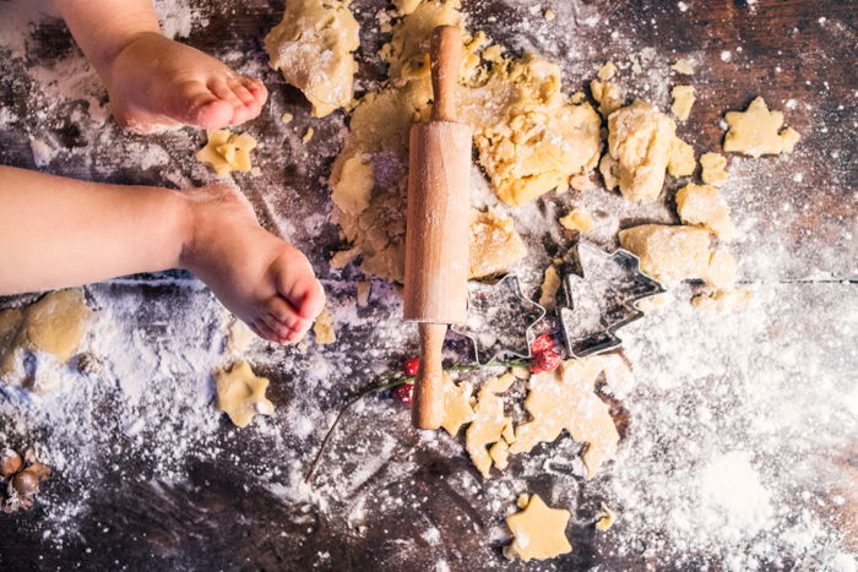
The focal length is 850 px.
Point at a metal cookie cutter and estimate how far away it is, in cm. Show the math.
Location: (601, 298)
Edge pixels: (571, 355), (626, 250)
Apparent size = sqrt((626 - 571)^2 + (355 - 250)^2) = 119 px
Actual size: about 8.6 cm
Depth = focal length * actual size / apparent size = 850 * 8.6 / 119 = 61.4 cm
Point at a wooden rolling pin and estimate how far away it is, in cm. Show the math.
Location: (436, 224)
Edge pixels: (429, 426), (447, 26)
Apparent size = sqrt((447 - 429)^2 + (426 - 26)^2) = 400 px
Actual size: about 26.6 cm
Depth = focal length * actual size / apparent size = 850 * 26.6 / 400 = 56.5 cm
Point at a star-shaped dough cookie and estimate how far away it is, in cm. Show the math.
Location: (759, 131)
Edge pixels: (727, 124), (799, 137)
Apparent size = sqrt((799 - 727)^2 + (137 - 124)^2) = 73 px
Actual size: about 5.3 cm
Depth = focal length * actual size / apparent size = 850 * 5.3 / 73 = 61.7 cm
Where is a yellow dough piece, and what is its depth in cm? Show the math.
Location: (569, 412)
Edge pixels: (541, 374), (604, 461)
Apparent size = sqrt((604 - 541)^2 + (461 - 374)^2) = 107 px
Actual size: about 7.9 cm
Depth = focal length * actual size / apparent size = 850 * 7.9 / 107 = 62.8 cm
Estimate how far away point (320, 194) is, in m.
0.627
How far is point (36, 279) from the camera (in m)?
0.566
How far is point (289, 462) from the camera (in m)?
0.639
